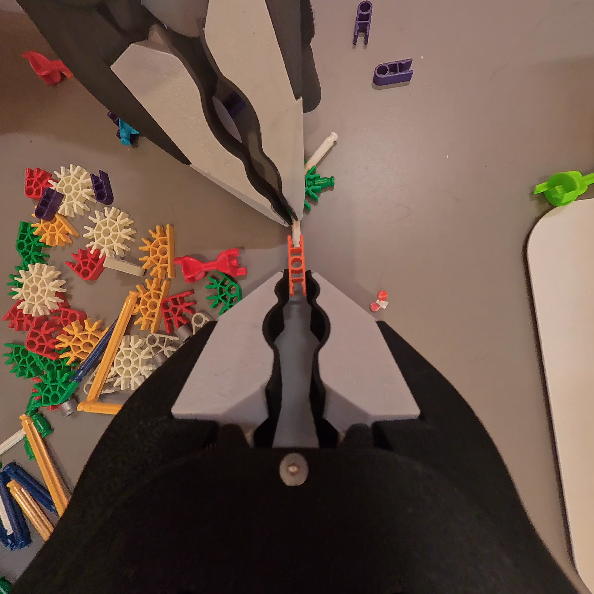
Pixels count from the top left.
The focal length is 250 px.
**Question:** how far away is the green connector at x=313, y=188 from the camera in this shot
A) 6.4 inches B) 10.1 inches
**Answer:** A)

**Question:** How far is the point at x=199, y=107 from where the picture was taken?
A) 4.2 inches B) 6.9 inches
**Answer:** A)

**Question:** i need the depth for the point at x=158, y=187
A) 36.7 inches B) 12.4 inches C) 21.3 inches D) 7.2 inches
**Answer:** D)

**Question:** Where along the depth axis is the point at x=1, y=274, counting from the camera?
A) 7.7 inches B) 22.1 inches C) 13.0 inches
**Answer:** A)

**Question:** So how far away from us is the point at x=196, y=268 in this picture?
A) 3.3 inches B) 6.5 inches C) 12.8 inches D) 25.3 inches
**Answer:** B)

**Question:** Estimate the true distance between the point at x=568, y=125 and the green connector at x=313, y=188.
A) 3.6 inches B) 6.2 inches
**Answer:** B)

